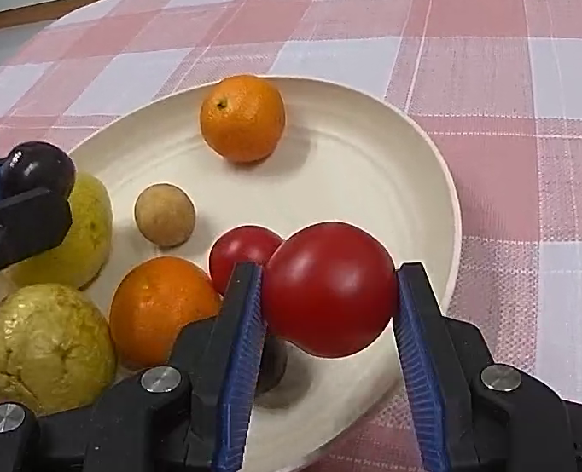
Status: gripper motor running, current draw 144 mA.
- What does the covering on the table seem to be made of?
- Woven fabric
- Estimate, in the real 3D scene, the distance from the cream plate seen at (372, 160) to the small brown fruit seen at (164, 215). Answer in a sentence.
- The distance separating the cream plate seen at (372, 160) and the small brown fruit seen at (164, 215) is roughly 0.089m.
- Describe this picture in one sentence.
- A gripper holds a shiny, round red item above a plate of assorted fruit on a checked tablecloth.
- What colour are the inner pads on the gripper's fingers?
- Blue
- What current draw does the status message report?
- The reported current draw is 144 mA.
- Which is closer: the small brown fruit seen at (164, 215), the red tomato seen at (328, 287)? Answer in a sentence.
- Out of the small brown fruit seen at (164, 215) and the red tomato seen at (328, 287), closest to the camera is the red tomato.
